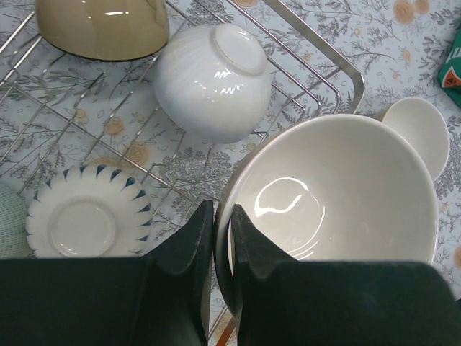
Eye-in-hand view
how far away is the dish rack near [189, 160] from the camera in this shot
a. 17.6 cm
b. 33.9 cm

b.

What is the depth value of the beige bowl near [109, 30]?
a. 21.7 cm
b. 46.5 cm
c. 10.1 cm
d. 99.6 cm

a.

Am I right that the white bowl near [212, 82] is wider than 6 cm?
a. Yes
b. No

a.

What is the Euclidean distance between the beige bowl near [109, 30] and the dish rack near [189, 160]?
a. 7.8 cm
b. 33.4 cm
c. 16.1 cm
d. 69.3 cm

c.

